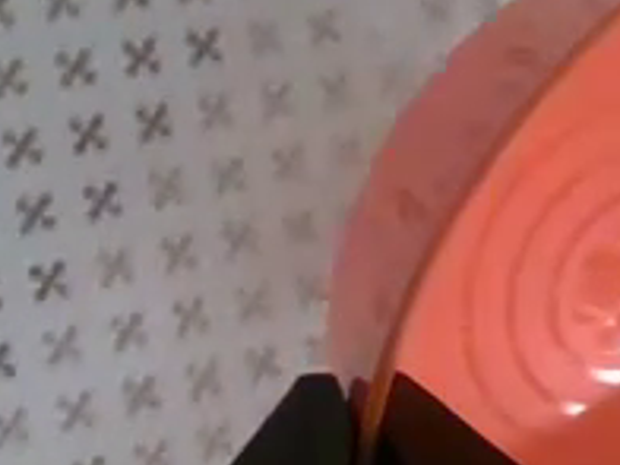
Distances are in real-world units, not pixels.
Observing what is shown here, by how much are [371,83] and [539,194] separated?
0.202 ft

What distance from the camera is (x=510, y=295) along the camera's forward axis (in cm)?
14.2

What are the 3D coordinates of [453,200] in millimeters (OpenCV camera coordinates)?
(13, -3, 94)

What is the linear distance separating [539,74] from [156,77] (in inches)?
3.75

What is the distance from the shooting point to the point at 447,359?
0.138 m

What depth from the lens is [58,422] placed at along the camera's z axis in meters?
0.171

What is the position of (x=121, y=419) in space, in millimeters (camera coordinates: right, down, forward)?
(-33, 32, 175)

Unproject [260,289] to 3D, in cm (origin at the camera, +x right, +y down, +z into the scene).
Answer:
(-0.9, 1.0, 18.3)

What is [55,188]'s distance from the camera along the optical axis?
17.0 cm

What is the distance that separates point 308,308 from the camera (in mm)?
186

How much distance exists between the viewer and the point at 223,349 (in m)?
0.181

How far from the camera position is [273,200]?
18.5cm

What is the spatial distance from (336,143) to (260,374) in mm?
45

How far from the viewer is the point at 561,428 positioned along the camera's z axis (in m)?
0.154

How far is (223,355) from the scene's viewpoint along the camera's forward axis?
0.181 m
